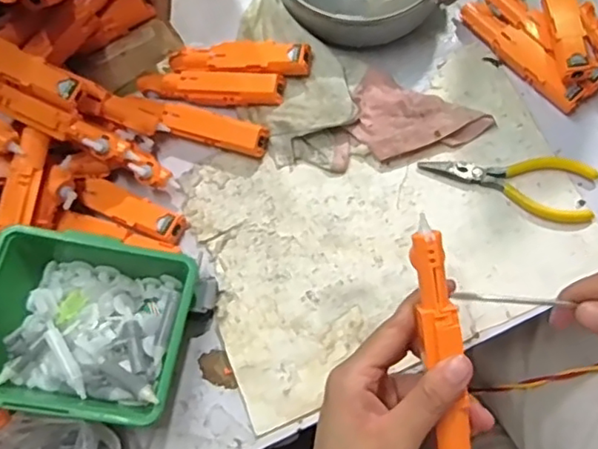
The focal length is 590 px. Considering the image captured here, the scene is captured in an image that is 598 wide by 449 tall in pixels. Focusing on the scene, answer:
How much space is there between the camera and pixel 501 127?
1.449ft

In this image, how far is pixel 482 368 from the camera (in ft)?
1.613

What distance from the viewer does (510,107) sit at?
445 mm

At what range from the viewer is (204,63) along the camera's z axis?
0.478 m

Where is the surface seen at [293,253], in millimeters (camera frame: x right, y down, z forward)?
(-3, 21, 437)

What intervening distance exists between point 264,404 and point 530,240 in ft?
0.714

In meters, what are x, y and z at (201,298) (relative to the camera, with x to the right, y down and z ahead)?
(-0.066, 0.052, 0.426)

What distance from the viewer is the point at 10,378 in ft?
1.331

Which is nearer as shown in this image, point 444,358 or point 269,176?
point 444,358

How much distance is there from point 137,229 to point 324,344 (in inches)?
6.27

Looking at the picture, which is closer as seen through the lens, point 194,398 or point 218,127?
point 194,398

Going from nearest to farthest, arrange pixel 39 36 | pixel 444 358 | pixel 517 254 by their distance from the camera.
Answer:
pixel 444 358 → pixel 517 254 → pixel 39 36

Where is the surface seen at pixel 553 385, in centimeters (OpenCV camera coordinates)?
(20.6, 13.1, 45.7)

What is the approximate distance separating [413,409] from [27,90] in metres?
0.327

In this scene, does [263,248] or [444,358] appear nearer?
[444,358]

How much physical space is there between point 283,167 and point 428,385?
0.736ft

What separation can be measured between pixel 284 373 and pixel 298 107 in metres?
0.195

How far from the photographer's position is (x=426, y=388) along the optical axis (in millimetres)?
291

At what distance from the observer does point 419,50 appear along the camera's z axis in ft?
1.551

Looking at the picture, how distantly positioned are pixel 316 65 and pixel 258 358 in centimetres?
22.3

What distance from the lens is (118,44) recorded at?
0.489 metres

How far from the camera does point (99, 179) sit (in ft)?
1.524

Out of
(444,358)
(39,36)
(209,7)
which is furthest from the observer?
(209,7)
